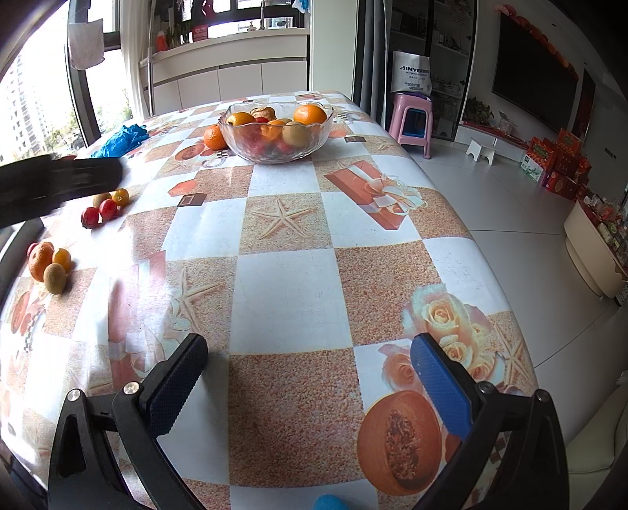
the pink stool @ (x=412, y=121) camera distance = 133.2cm
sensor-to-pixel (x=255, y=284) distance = 13.8cm
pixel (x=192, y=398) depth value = 9.4cm
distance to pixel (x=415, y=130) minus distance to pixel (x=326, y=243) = 122.3cm
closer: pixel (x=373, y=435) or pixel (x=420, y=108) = pixel (x=373, y=435)
